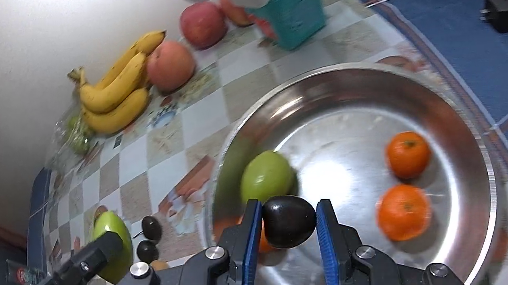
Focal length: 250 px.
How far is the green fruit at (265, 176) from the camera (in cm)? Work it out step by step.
True size: about 4.6 cm
Edges: (240, 184), (294, 168)
Apparent size = sqrt((294 - 240)^2 + (184 - 168)^2) = 56 px
Depth = focal length * true size / apparent size = 250 * 4.6 / 56 = 20.5 cm
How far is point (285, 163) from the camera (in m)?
0.20
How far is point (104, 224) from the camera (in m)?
0.14
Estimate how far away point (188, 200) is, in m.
0.25
